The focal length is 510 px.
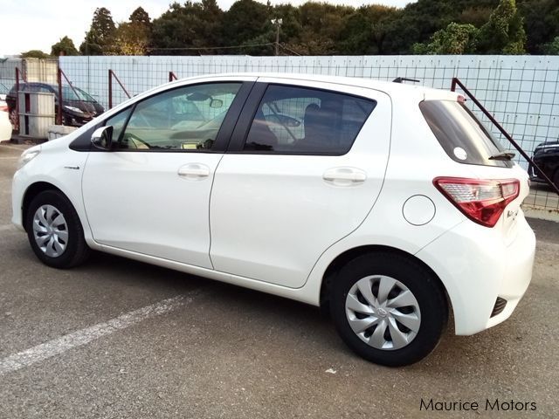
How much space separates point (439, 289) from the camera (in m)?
2.78

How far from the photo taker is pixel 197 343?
3145mm

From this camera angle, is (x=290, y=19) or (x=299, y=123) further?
(x=290, y=19)

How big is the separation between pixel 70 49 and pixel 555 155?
3257 inches

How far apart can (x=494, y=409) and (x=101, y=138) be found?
3.15 metres

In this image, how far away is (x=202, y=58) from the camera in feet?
38.0

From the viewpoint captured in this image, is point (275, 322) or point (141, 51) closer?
point (275, 322)

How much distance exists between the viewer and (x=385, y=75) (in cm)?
937

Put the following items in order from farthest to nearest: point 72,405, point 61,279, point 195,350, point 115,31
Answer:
point 115,31
point 61,279
point 195,350
point 72,405

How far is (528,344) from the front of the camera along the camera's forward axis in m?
3.38

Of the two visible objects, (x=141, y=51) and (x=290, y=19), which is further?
(x=290, y=19)

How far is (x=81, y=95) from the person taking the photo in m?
14.4

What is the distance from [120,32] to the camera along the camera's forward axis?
61656mm

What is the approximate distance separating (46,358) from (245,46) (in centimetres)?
6885

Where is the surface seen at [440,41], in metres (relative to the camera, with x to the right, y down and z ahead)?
(11.01, -11.49, 34.91)

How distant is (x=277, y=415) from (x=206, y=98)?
87.4 inches

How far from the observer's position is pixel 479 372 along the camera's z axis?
9.86 feet

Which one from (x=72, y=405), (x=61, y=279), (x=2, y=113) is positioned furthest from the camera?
(x=2, y=113)

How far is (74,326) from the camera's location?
3289mm

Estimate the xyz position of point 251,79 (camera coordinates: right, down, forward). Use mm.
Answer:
(-193, -882, 3473)

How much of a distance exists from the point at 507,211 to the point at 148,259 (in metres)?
2.47

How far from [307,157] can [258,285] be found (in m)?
0.90

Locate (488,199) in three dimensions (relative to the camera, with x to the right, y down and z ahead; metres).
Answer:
(1.11, -0.05, 2.71)
